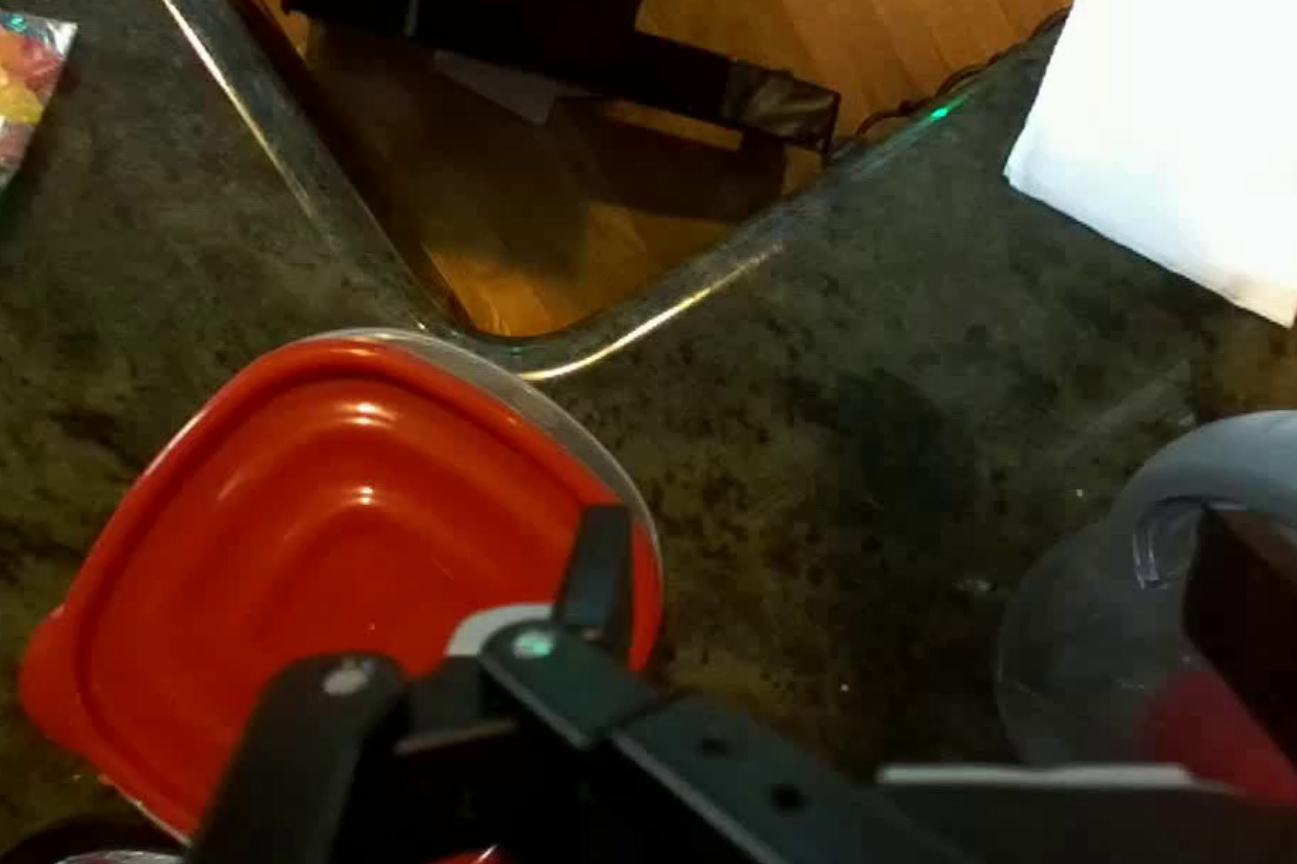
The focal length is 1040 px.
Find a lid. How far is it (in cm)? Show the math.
Pixel: (354, 508)
Edges: (126, 793), (474, 387)
Size in the image = √((474 - 126)² + (793 - 387)²) = 535 px
Real size ≈ 15.3 cm
Distance from the camera = focal length · real size / size in the image = 1040 · 15.3 / 535 = 29.7 cm
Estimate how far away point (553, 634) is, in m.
0.118
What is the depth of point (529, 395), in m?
0.323
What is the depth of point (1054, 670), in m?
0.423
